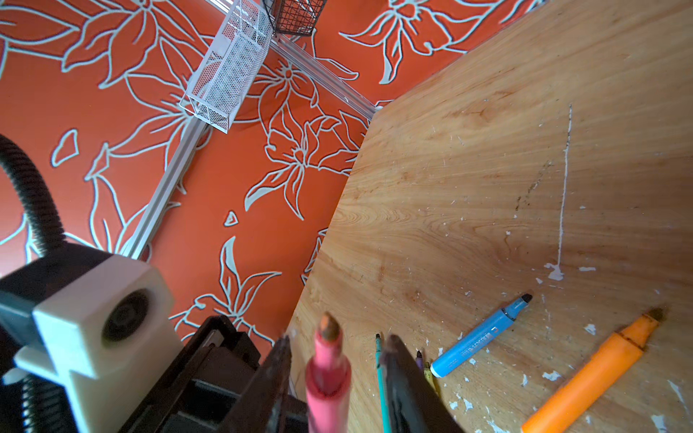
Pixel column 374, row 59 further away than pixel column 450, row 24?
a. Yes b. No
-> a
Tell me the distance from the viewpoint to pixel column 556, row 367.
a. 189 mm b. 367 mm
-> a
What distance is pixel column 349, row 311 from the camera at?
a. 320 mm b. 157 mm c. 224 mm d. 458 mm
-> d
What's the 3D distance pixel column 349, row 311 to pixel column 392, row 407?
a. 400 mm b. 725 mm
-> a
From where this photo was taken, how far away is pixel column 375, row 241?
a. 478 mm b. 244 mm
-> a
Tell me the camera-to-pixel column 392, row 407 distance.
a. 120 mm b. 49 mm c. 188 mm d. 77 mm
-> d
